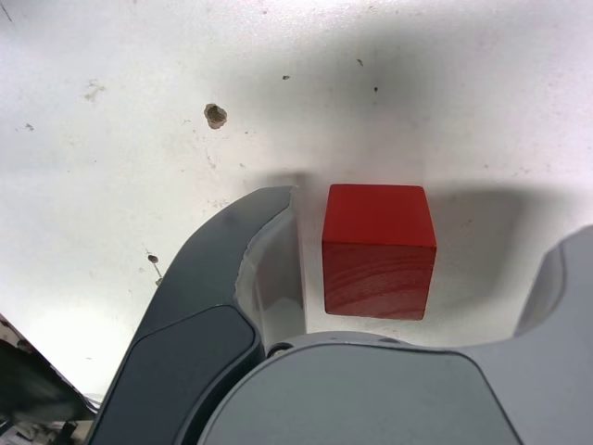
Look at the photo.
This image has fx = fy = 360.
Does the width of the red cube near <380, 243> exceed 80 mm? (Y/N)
N.
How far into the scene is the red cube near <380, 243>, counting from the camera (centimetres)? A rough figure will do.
12 cm.
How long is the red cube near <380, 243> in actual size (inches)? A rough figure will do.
2 in.
